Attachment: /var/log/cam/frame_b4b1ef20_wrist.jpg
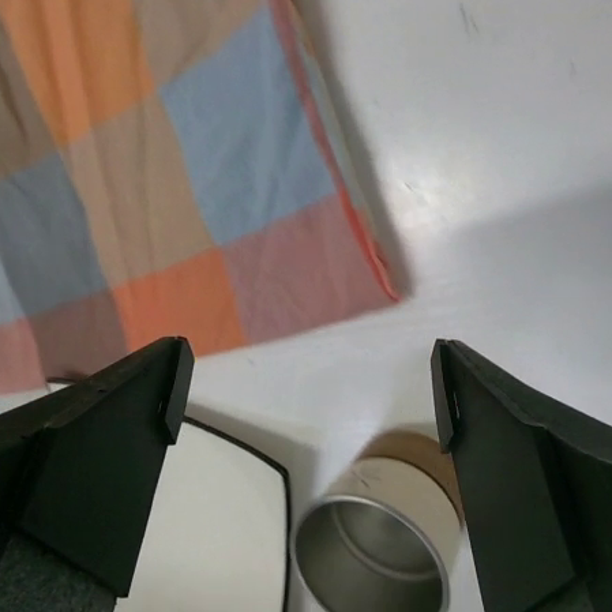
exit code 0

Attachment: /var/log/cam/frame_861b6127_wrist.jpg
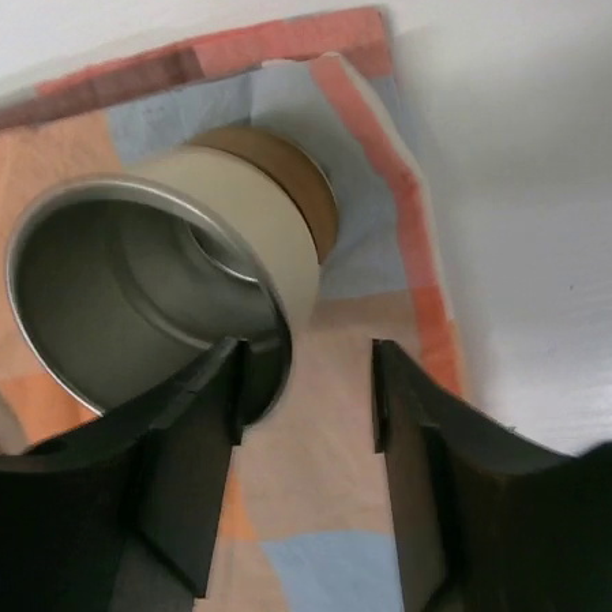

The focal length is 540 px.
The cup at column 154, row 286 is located sixty-one millimetres from the end effector's fingertips.
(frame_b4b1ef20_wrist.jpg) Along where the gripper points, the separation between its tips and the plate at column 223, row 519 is thirty-six millimetres.
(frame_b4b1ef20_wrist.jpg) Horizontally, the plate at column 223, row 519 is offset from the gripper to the left.
